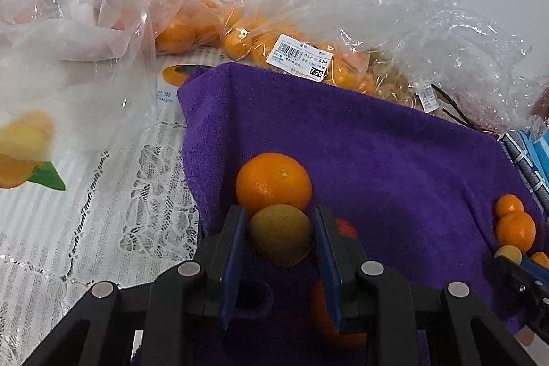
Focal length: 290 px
[INFO] width of the small yellow-green round fruit in scene: 1.1 in.
[INFO] range to the small yellow-green round fruit: 4.5 in.
[INFO] distance the small yellow-green round fruit @ x=280, y=234 to the purple towel @ x=378, y=153: 6.0 in.
